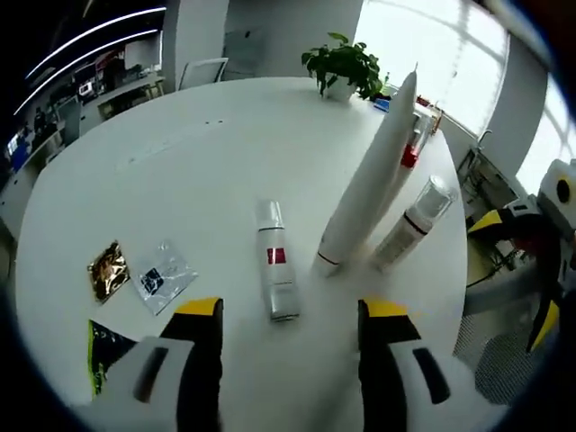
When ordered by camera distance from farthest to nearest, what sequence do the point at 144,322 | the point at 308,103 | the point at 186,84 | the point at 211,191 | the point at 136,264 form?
the point at 186,84
the point at 308,103
the point at 211,191
the point at 136,264
the point at 144,322

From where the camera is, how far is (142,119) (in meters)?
0.411

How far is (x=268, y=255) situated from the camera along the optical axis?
161mm

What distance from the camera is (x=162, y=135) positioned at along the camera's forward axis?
33.9 centimetres

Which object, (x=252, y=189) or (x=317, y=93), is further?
(x=317, y=93)

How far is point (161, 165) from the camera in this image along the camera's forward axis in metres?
0.267

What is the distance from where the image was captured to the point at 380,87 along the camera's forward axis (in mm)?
707

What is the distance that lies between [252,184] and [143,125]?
44.4 cm

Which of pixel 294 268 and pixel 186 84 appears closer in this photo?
pixel 294 268

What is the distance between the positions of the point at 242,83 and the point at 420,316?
1.095 metres

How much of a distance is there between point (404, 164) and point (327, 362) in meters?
0.178

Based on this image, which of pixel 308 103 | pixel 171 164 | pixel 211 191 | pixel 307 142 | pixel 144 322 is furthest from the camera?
pixel 308 103

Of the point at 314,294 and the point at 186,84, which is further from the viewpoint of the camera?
the point at 186,84

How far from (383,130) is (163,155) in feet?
1.194

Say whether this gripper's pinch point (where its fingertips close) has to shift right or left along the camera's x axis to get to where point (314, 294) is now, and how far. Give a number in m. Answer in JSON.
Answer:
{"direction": "right", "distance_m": 0.025}

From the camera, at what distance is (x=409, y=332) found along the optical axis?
0.213 feet

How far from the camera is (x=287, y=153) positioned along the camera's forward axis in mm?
333

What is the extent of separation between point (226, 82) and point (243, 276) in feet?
3.394

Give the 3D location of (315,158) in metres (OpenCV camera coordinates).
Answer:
(0.043, -0.104, 0.335)

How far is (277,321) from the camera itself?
0.491ft

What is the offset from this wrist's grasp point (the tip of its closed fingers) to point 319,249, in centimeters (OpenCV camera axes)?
(2.7, -2.0, 4.2)

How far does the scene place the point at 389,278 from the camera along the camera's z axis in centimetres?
19.3

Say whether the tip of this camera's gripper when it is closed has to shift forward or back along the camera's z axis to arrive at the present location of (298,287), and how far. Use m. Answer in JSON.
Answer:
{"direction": "forward", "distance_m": 0.051}

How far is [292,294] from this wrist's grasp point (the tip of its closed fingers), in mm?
21

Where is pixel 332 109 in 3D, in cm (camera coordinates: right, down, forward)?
(15.1, -39.1, 61.2)

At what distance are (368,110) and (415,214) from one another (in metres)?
0.839

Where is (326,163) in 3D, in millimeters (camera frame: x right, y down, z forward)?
(62, -94, 330)
